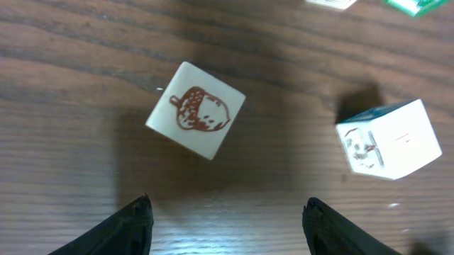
Q1. My fingers need to get to the acorn block seen at (196, 110). Left or right, up or down, forward or back, by how much each?
A1. 1.2 cm to the left, 3.8 cm up and 1.6 cm forward.

